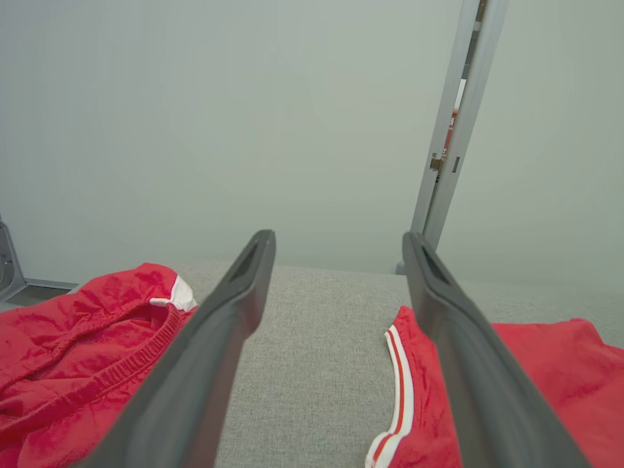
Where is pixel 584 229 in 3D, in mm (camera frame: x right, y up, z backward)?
(651, 10, -714)

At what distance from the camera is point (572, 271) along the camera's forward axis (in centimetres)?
76.4

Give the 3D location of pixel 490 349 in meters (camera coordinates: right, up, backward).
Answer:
(0.037, -0.024, -0.064)

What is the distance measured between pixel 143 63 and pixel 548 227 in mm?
941

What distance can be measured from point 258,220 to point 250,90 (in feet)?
0.905

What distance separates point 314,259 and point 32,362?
1.852 feet

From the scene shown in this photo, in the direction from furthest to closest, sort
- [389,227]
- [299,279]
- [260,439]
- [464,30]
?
[389,227]
[464,30]
[299,279]
[260,439]

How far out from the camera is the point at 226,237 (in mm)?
756

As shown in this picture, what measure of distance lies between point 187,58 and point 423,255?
664mm

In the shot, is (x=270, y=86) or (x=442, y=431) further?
(x=270, y=86)

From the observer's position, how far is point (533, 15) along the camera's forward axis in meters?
0.539

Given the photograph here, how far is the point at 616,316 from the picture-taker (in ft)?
1.360

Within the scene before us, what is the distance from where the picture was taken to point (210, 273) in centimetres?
43.2

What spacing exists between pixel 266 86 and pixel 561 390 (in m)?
0.631

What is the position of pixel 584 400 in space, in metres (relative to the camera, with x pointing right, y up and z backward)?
(0.237, -0.146, -0.261)

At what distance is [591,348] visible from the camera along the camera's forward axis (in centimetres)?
29.7

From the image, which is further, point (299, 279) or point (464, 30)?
point (464, 30)

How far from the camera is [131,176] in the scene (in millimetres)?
699

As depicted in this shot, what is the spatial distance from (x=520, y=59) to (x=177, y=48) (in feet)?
2.147

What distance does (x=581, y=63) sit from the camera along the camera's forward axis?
0.567m

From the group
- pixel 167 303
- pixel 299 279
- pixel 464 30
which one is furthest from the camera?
pixel 464 30

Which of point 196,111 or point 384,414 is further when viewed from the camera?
point 196,111

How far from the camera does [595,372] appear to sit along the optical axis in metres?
0.274
